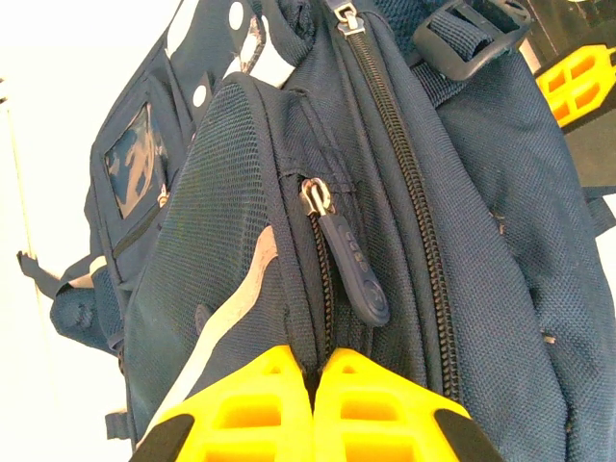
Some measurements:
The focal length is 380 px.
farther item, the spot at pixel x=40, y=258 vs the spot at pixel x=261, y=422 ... spot at pixel x=40, y=258
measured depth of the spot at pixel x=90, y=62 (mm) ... 453
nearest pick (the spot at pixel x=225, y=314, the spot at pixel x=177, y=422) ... spot at pixel x=177, y=422
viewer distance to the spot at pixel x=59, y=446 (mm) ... 421
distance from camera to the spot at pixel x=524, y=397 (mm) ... 96
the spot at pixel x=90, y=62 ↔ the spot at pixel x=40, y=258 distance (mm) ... 244
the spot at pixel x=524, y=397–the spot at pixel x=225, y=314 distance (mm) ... 87
